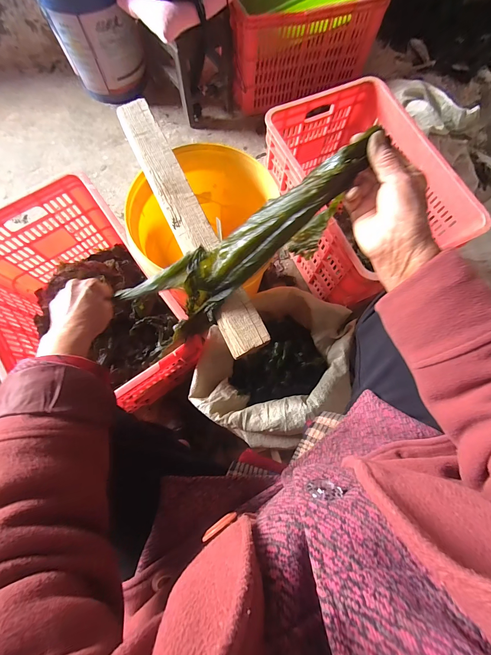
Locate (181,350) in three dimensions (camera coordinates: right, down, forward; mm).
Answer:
(-128, 45, 544)

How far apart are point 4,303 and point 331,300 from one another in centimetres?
85.5

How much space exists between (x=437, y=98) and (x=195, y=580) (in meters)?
1.524

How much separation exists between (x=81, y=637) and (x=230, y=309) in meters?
0.351

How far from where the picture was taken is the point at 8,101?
1087mm

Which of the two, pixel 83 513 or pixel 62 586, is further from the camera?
pixel 83 513

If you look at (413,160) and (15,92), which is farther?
(15,92)

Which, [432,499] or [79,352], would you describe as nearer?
[432,499]

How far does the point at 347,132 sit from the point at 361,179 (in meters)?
0.805

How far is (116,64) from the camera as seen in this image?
1005 mm

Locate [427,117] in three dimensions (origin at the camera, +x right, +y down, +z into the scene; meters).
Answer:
(0.610, -0.706, 0.917)

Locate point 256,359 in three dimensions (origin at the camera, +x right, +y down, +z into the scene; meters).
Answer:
(0.028, 0.080, 0.680)

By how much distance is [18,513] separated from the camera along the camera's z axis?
8.33 inches

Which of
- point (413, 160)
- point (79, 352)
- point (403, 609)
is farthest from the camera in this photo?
point (413, 160)

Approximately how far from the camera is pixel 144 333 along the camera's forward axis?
0.749 m

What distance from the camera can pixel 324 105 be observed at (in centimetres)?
78.5

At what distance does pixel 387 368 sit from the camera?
384 millimetres

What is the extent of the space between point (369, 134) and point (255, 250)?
170 mm

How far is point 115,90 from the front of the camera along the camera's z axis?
1.088 metres

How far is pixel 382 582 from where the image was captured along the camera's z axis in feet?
0.432

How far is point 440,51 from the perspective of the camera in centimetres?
125.8

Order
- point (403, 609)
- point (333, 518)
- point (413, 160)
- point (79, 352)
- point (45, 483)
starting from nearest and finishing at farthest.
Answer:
point (403, 609) < point (333, 518) < point (45, 483) < point (79, 352) < point (413, 160)

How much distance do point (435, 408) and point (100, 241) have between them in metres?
0.941
